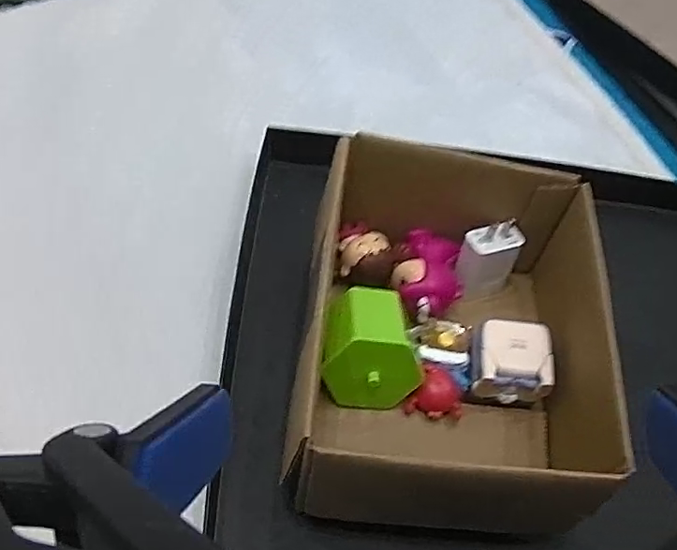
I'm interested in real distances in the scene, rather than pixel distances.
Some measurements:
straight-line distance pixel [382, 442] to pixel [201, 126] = 10.5in.
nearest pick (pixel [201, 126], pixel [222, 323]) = Pixel [222, 323].
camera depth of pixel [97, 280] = 15.9in.
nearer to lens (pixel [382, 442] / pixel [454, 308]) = Pixel [382, 442].
